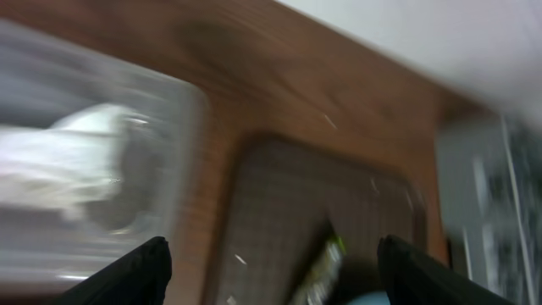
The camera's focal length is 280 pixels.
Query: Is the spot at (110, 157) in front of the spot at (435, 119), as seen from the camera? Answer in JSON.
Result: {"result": true}
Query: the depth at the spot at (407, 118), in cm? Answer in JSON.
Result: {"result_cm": 44.4}
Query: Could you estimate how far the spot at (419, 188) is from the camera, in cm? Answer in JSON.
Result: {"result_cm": 42.2}
